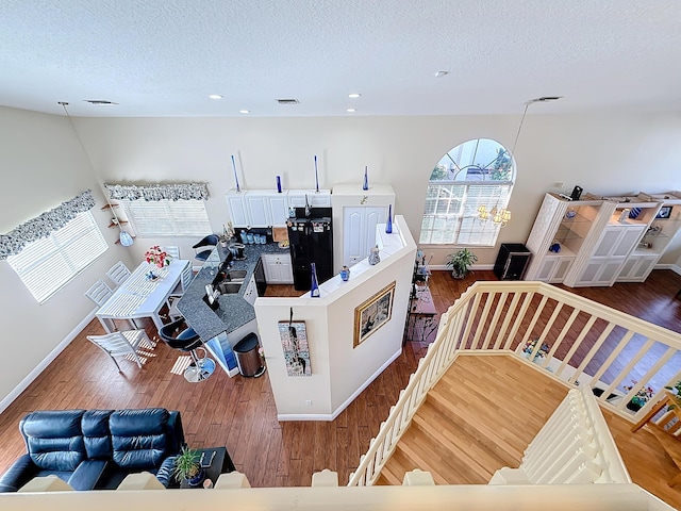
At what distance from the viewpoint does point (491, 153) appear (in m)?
5.57

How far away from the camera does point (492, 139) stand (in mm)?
5250

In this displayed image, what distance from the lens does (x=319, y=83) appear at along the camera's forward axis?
2.19m

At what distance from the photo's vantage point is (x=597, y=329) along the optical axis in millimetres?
4891

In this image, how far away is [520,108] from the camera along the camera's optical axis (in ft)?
12.7

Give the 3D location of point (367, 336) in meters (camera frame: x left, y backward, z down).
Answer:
(-0.35, -3.62, 1.05)

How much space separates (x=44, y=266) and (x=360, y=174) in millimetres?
5572

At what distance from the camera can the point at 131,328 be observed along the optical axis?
4688mm

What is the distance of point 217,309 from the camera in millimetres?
4230

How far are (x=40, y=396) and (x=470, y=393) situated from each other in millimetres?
5820

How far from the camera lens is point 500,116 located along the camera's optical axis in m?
5.00

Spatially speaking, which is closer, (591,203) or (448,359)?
(448,359)

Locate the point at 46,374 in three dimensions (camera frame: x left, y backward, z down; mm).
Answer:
(4592, -4375, 1852)

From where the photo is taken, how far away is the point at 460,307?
2625 millimetres

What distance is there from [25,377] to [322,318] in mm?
4841

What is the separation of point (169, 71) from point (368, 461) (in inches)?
126

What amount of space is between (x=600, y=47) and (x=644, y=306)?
21.0 feet

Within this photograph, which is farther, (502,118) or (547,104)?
(502,118)

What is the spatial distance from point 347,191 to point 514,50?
4.05 m

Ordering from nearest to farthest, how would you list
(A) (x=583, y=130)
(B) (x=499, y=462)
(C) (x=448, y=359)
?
(B) (x=499, y=462), (C) (x=448, y=359), (A) (x=583, y=130)

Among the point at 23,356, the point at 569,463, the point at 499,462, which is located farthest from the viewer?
the point at 23,356

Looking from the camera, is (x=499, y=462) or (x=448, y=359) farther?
(x=448, y=359)

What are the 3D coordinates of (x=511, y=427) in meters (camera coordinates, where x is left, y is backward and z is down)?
(-1.56, -2.56, 1.57)
